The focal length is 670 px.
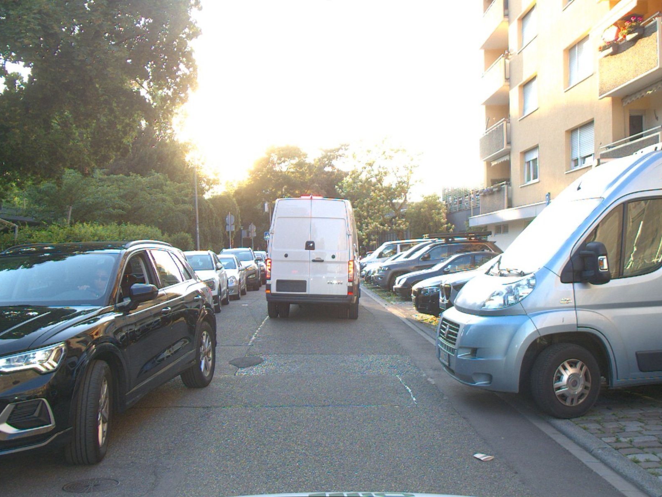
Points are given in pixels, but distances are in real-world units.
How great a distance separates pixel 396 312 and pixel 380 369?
8716mm

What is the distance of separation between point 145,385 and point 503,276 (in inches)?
147

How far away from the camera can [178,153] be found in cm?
6766

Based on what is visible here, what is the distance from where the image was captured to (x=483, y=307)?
656 centimetres

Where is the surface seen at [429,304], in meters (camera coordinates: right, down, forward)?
(2.10, 1.14, 14.34)

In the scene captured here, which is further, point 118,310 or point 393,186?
point 393,186

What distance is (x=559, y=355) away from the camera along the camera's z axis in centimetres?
613

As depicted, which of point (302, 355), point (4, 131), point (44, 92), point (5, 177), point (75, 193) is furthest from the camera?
point (75, 193)

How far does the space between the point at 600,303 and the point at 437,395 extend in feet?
6.39

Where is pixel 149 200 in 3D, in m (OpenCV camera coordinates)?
(-11.30, -2.85, 41.40)

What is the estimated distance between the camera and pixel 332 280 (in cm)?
1416

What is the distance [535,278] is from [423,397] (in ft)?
5.79

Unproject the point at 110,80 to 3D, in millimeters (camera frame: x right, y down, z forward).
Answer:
(-4770, -3451, 14385)

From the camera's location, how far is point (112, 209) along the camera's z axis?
3383 centimetres

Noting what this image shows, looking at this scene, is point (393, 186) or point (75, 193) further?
point (393, 186)

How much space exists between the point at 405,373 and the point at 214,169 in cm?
7313

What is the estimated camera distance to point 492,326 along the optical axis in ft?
20.8

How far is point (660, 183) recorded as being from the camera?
6.32m

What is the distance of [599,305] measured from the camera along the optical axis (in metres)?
6.21

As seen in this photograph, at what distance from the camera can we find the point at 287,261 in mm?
14226

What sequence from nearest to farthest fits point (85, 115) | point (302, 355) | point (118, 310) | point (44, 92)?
point (118, 310), point (302, 355), point (44, 92), point (85, 115)

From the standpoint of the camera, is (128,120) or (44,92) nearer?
(44,92)

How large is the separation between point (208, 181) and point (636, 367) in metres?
66.8
